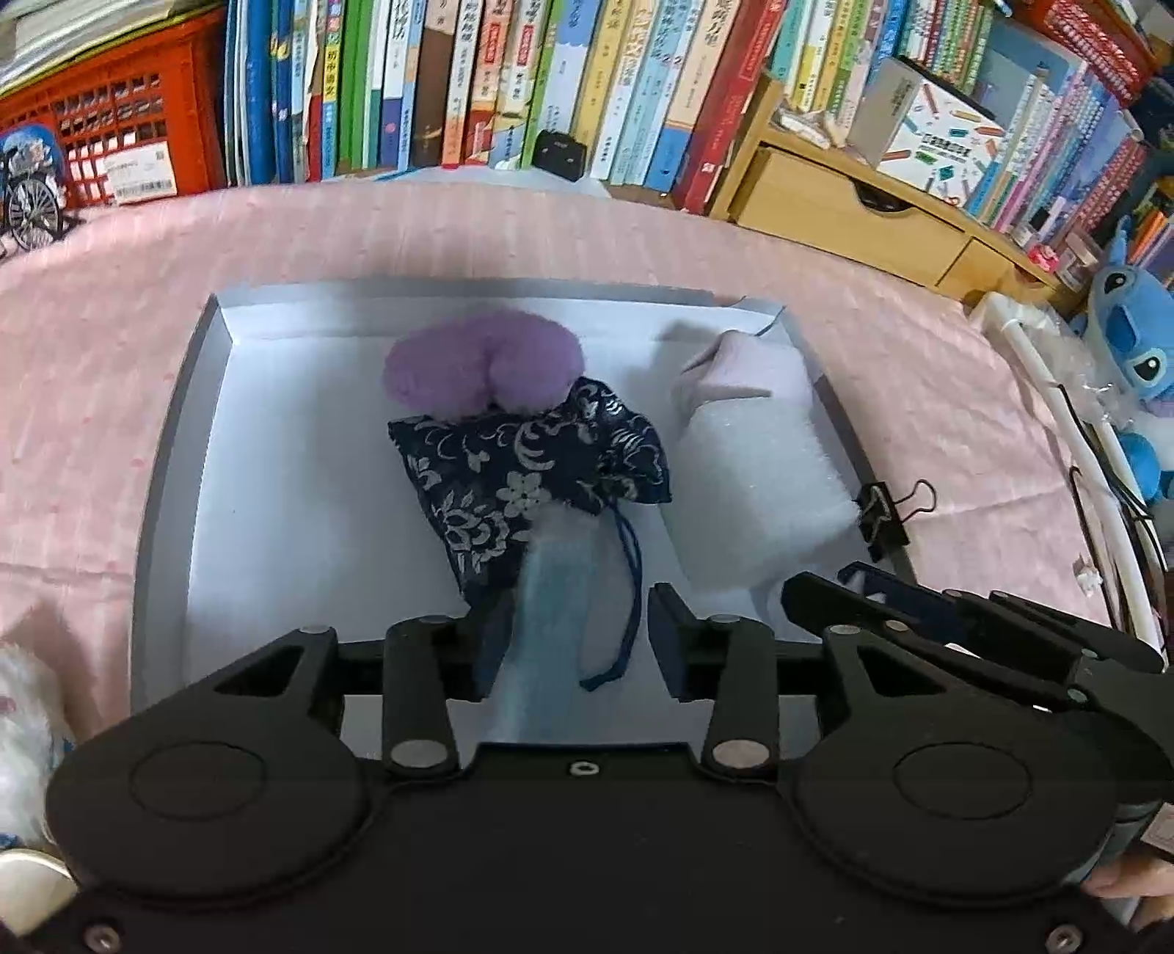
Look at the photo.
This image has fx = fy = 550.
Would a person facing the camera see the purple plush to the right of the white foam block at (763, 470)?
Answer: yes
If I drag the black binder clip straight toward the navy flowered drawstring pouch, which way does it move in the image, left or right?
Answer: left
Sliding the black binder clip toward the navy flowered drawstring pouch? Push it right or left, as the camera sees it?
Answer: left
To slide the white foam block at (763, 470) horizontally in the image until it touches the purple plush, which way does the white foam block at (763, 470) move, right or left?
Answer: left
